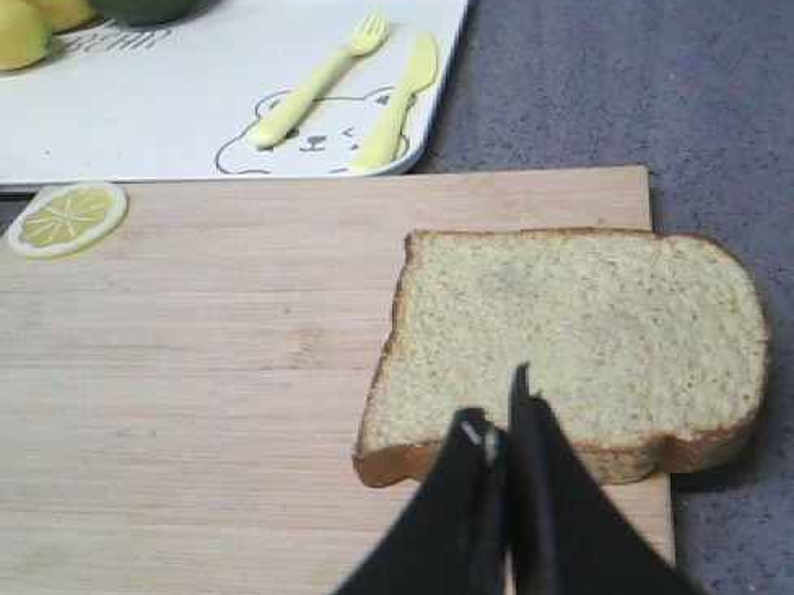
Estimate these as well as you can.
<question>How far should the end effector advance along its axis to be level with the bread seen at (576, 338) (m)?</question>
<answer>0.168 metres more.</answer>
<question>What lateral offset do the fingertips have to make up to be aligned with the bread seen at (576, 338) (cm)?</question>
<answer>Around 2.8 centimetres right.</answer>
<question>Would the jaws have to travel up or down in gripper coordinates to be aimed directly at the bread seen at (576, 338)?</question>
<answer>It's down.</answer>
